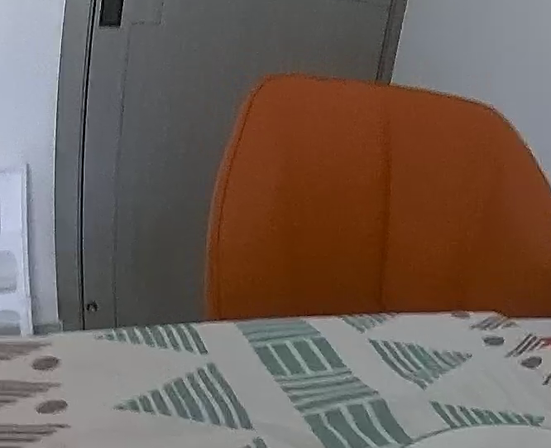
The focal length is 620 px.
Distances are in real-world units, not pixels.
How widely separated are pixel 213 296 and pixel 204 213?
1077mm

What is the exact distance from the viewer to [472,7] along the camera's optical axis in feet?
4.424

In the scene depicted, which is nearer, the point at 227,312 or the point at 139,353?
the point at 139,353

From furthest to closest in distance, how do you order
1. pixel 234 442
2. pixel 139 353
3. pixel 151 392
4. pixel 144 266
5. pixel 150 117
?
pixel 144 266
pixel 150 117
pixel 139 353
pixel 151 392
pixel 234 442

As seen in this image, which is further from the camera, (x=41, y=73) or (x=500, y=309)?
(x=41, y=73)

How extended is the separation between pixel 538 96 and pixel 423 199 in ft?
1.848

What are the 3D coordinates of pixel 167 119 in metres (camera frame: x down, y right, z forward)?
(-0.271, -0.277, 1.555)

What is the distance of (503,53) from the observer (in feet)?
4.086

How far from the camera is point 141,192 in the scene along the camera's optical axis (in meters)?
1.593

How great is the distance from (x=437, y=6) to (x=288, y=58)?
404 mm

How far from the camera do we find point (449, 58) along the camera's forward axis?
56.42 inches

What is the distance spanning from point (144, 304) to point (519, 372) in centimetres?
139.2

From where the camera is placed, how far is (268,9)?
153.6cm

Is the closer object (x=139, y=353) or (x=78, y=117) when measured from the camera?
(x=139, y=353)

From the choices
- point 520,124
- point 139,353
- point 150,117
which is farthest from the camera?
point 150,117

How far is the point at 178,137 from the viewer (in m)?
1.579

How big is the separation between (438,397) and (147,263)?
1.362m

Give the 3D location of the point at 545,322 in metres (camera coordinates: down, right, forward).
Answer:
(0.085, 0.247, 0.524)

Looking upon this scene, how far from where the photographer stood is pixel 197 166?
1.620 meters

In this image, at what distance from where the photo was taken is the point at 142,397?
1.131ft

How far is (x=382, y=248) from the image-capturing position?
2.440 ft

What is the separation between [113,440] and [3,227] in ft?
4.372

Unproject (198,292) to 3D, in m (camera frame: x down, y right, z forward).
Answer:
(0.187, -0.218, 1.723)
